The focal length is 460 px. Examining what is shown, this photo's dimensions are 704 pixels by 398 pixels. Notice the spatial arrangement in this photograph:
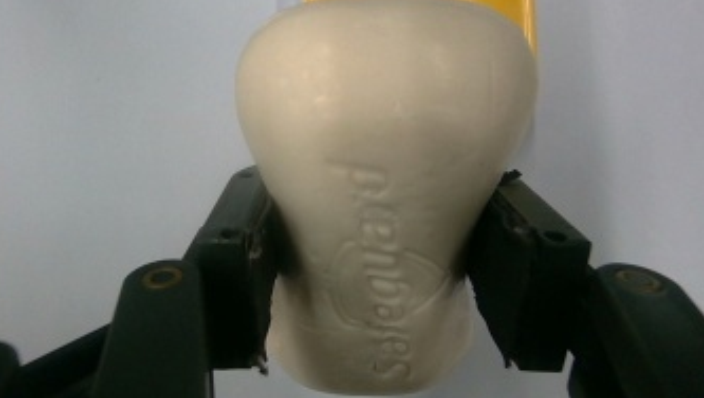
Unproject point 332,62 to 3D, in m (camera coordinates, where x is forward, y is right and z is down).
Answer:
(0.061, -0.003, -0.018)

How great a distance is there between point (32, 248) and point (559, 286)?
0.756 feet

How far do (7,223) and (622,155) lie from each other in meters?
0.298

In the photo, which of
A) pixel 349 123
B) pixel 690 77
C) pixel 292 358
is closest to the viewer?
pixel 349 123

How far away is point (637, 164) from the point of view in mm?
230

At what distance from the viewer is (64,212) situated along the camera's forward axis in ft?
0.694

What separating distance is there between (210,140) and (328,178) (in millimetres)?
164

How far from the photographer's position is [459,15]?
64mm

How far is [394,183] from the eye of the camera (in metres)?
0.066

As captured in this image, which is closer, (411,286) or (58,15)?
(411,286)

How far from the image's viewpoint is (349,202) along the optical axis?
0.068 meters

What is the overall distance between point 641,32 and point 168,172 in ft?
0.786

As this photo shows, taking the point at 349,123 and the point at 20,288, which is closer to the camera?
the point at 349,123

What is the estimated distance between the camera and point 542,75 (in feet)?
0.740

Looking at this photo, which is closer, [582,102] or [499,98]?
[499,98]

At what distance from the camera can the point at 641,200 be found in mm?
230

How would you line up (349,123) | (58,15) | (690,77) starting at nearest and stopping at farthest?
(349,123) → (58,15) → (690,77)

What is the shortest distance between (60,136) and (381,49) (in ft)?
0.682

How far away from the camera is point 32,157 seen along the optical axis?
210 millimetres

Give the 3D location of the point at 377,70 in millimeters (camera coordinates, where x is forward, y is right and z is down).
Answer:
(60, 3, -17)

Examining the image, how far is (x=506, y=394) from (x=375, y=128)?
8.18 inches

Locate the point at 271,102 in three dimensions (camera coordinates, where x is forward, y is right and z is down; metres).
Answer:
(0.065, -0.012, -0.014)

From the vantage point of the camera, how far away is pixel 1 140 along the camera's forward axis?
0.209 meters
